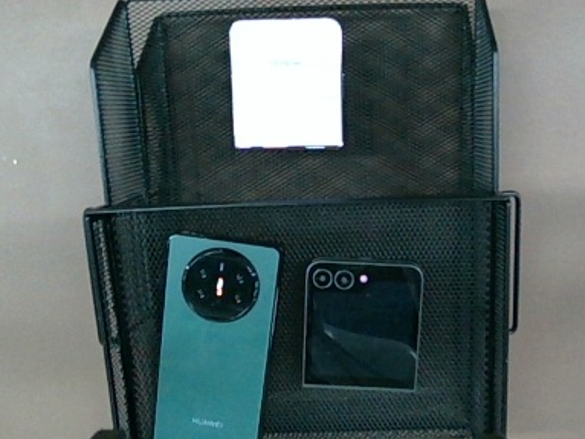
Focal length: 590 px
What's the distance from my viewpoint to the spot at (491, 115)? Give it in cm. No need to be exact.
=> 36
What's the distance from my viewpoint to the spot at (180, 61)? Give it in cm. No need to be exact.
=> 48
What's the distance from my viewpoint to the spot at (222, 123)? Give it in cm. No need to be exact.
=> 49
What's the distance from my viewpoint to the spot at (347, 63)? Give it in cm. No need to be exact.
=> 47
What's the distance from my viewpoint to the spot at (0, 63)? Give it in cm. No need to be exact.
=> 50
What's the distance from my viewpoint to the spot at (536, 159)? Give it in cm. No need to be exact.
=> 47
